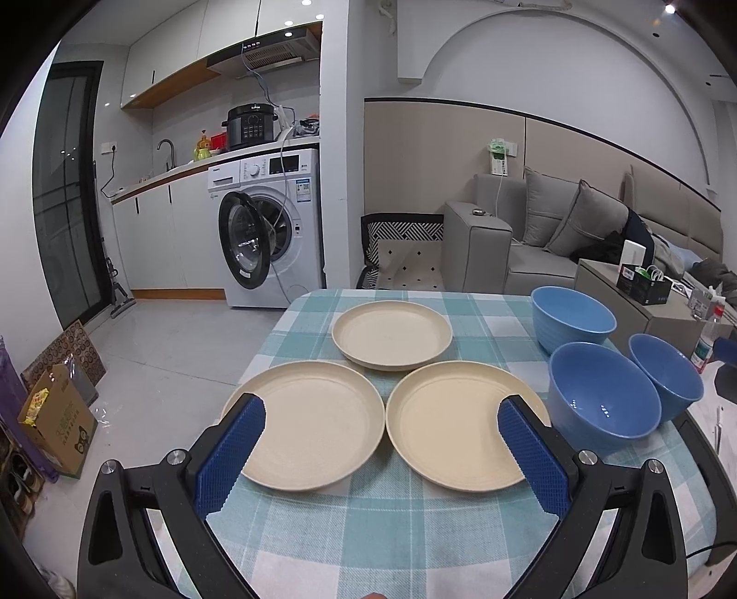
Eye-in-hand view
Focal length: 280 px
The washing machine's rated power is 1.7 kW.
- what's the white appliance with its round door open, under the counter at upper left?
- It's a front-loading washing machine.
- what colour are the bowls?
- The bowls are blue.
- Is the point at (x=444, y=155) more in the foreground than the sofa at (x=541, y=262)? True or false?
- False.
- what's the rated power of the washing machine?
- 1.7 kW
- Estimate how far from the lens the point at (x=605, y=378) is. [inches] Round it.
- About 12 inches.
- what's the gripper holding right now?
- Nothing, the jaws are open and empty.
